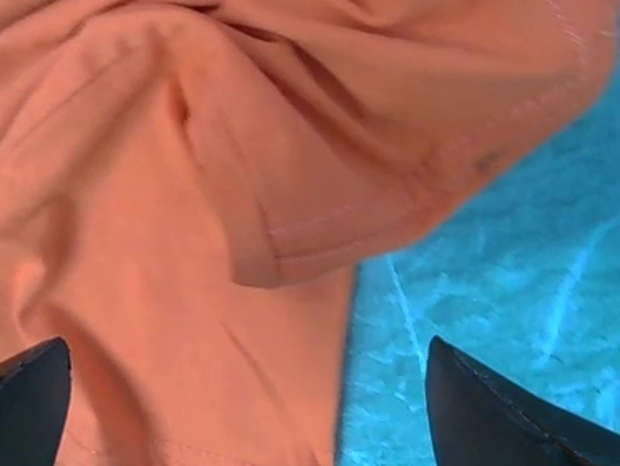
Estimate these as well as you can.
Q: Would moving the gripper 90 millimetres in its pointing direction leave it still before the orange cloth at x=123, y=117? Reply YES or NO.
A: NO
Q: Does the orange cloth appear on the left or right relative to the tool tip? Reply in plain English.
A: The lateral correction needed for the orange cloth is to the left.
